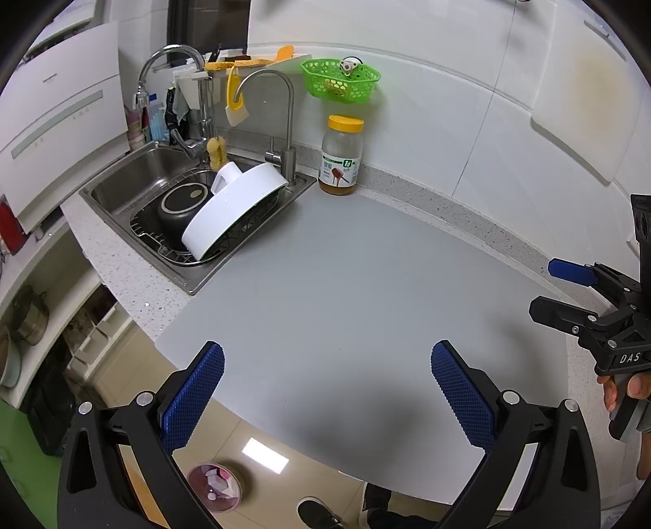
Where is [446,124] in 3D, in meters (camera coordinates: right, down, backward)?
(0.237, -0.304, -0.397)

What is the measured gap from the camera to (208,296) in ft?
1.142

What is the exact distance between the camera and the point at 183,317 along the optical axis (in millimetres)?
319

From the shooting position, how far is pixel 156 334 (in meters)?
0.294

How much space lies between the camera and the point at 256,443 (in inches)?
33.47

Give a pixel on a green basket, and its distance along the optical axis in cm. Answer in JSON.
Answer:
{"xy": [340, 79], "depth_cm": 33.9}

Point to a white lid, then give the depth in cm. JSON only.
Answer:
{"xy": [232, 208], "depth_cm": 33.9}

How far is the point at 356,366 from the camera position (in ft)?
1.019

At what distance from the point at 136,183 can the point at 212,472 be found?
1.168 m

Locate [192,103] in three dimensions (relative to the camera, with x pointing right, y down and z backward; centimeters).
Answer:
(-37.9, -47.8, -49.9)

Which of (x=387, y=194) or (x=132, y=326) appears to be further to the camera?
(x=132, y=326)

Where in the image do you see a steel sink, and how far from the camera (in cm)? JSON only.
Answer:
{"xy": [134, 179], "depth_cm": 68.3}

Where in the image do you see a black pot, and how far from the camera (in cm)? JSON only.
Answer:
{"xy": [181, 208], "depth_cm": 46.6}

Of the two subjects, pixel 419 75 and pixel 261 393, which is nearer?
pixel 261 393

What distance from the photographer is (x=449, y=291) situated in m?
0.409

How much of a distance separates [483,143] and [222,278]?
550 millimetres

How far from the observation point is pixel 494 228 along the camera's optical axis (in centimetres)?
47.8

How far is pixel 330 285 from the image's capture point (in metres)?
0.389

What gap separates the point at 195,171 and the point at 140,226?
23.5 centimetres

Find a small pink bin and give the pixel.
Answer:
(215, 486)

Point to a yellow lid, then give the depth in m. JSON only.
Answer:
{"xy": [346, 124], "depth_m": 0.415}

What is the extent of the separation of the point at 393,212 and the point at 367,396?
0.396 meters

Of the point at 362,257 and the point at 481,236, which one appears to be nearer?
the point at 362,257
